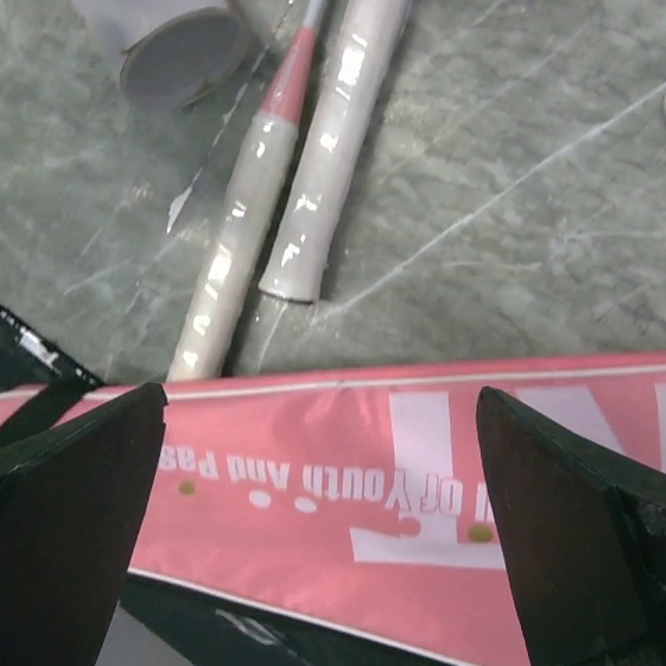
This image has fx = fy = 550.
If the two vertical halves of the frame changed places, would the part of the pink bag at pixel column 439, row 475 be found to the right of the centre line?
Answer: no
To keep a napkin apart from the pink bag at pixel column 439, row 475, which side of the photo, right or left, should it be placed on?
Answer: left
